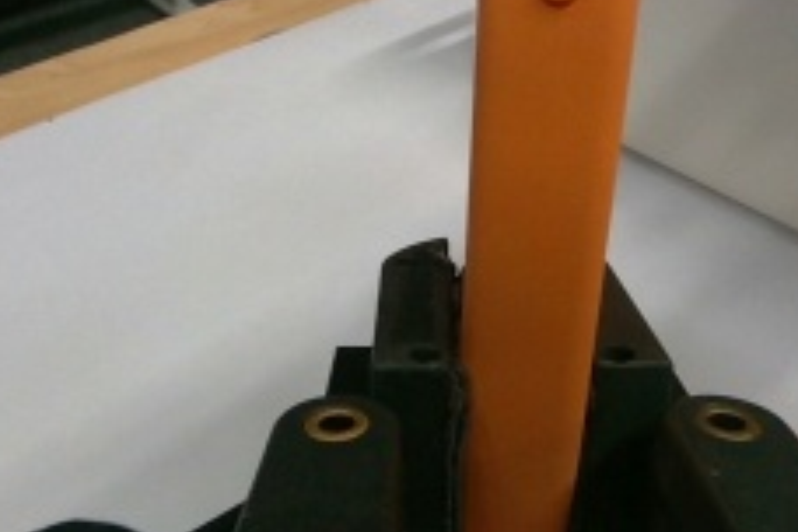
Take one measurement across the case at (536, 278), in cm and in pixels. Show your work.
Physical size ≈ 1.3 cm
Edge pixels: (467, 274), (603, 282)
Size in the image = √((603 − 467)² + (282 − 274)²) = 136 px
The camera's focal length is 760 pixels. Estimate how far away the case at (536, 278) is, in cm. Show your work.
Depth = focal length × physical size / size in the image = 760 × 1.3 / 136 = 7.3 cm
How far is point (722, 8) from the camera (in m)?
0.28
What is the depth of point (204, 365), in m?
0.26
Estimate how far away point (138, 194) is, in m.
0.32
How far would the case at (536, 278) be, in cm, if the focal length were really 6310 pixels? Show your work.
Depth = focal length × physical size / size in the image = 6310 × 1.3 / 136 = 60.3 cm
